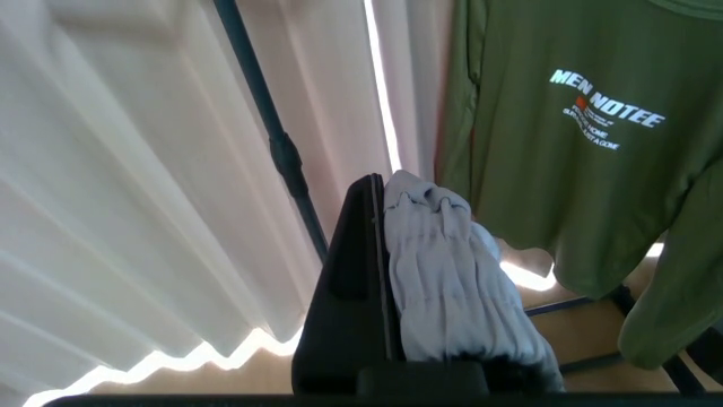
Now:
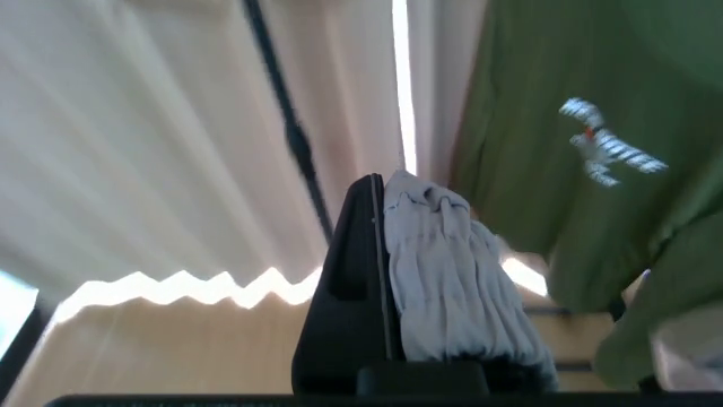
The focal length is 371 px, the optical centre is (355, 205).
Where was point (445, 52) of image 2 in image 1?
[417, 52]
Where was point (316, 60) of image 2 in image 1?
[285, 80]
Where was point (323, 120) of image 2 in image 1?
[298, 145]
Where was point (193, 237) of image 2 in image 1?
[165, 305]
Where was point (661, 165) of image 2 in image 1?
[660, 118]
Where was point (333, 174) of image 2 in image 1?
[314, 203]
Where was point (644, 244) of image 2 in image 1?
[660, 203]
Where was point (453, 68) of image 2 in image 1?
[426, 68]
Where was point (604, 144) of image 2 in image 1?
[601, 107]
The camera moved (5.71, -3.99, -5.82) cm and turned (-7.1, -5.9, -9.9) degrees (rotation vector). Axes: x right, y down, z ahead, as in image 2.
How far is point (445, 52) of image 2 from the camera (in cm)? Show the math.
In image 1: (417, 52)
Lens distortion: small
With the camera's turn undone = (417, 52) rotated by (7.1, 5.9, 9.9) degrees = (494, 8)
Shift in x = 494 − 445 = 49 px
Pixels from centre = 494 − 355 = 139 px
Depth = (focal length × move right − pixels from centre × move ahead) ÷ shift = (371 × 5.71 − 139 × (-5.82)) ÷ 49 = (2118.41 − (-808.98)) ÷ 49 = 2927.39 ÷ 49 = 59.7 cm
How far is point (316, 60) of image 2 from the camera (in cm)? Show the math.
In image 1: (285, 80)
Lens distortion: small
With the camera's turn undone = (285, 80) rotated by (7.1, 5.9, 9.9) degrees = (349, 21)
Shift in y = 21 − 60 = -39 px
Pixels from centre = 21 − 205 = -184 px
Depth = (focal length × move down − pixels from centre × move ahead) ÷ shift = (371 × (-3.99) − (-184) × (-5.82)) ÷ (-39) = (-1480.29 − 1070.88) ÷ (-39) = -2551.17 ÷ (-39) = 65.4 cm
